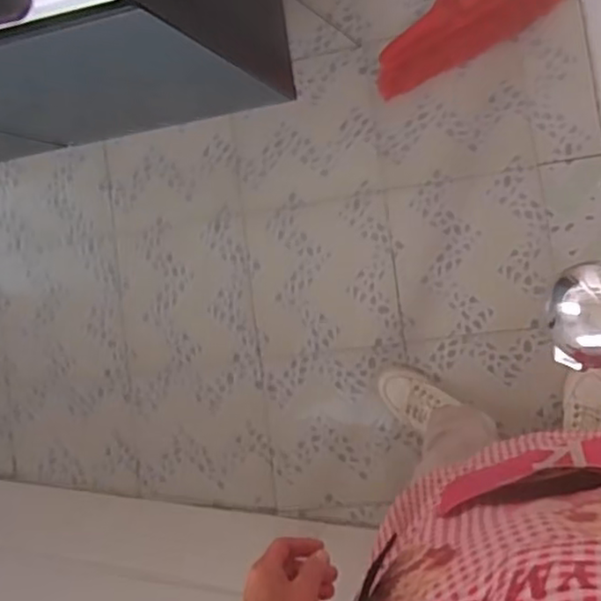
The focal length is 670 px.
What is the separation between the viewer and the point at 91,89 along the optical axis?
4.408 feet

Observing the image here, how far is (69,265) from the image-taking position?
1.535 m

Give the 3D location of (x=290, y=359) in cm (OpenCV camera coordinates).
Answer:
(-1.7, 11.6, 138.9)

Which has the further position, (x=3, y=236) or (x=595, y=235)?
(x=3, y=236)

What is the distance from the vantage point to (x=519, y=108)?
4.078 feet

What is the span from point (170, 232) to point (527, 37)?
83.1cm

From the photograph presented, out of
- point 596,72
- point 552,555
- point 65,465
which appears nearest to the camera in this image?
point 552,555

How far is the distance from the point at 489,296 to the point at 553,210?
201mm

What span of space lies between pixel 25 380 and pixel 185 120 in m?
0.702

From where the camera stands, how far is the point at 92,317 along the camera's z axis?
152.5 centimetres

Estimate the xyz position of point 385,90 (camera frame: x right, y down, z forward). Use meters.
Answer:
(0.162, -0.399, 1.222)

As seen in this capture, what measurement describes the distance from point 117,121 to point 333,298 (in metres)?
0.591

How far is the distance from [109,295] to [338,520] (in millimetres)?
679

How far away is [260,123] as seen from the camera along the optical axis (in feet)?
4.470

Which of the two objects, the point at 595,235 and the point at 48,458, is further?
the point at 48,458

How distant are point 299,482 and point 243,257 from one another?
0.471 meters

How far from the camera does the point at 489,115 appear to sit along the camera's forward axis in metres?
1.263

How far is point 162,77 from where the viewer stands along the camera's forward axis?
4.346 ft

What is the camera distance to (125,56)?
4.210ft

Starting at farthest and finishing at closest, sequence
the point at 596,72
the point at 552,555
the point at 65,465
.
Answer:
the point at 65,465 → the point at 596,72 → the point at 552,555

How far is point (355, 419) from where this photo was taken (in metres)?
1.352

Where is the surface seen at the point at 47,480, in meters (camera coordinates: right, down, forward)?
(-0.560, 0.395, 1.598)

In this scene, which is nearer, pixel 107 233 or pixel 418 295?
pixel 418 295
